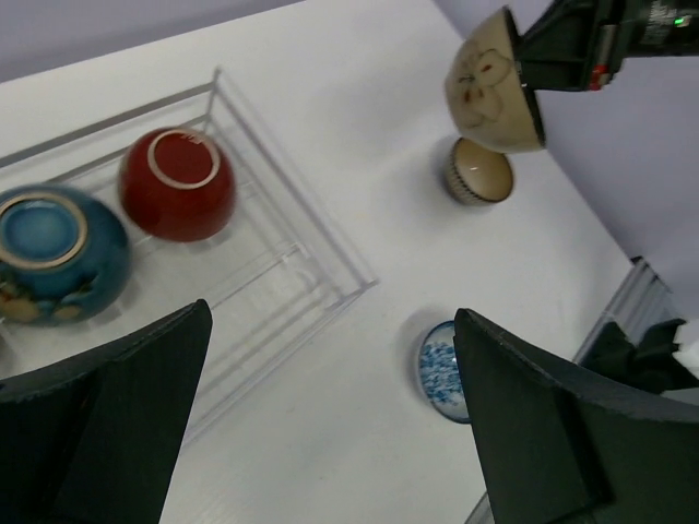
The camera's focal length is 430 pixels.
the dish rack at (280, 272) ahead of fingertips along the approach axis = 23.3 cm
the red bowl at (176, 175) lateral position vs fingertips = Left by 14.9 cm
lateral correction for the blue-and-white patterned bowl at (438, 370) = Right
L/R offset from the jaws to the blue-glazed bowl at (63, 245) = Left by 21.0 cm
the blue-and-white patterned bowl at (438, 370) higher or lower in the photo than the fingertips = Lower
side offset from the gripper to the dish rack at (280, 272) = Left by 7.7 cm
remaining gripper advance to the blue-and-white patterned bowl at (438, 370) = 16.0 cm
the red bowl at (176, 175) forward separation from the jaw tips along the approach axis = 21.8 cm
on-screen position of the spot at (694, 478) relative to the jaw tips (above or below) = Below
